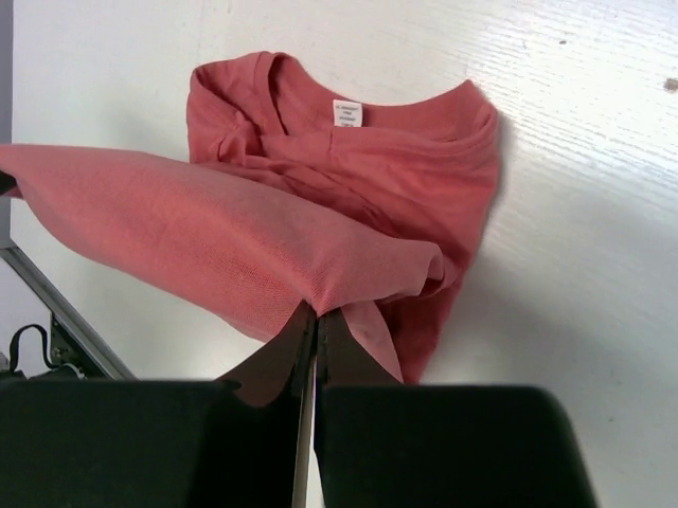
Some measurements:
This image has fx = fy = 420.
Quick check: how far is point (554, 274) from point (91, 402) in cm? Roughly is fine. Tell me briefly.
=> The actual distance between point (554, 274) and point (91, 402) is close to 25 cm.
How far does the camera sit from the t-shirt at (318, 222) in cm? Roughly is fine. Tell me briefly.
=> The t-shirt at (318, 222) appears at a camera distance of 18 cm.
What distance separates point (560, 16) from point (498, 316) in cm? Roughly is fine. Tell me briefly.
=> Point (560, 16) and point (498, 316) sit about 17 cm from each other.
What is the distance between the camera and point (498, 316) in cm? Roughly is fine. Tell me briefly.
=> From the viewpoint of this photo, point (498, 316) is 26 cm away.
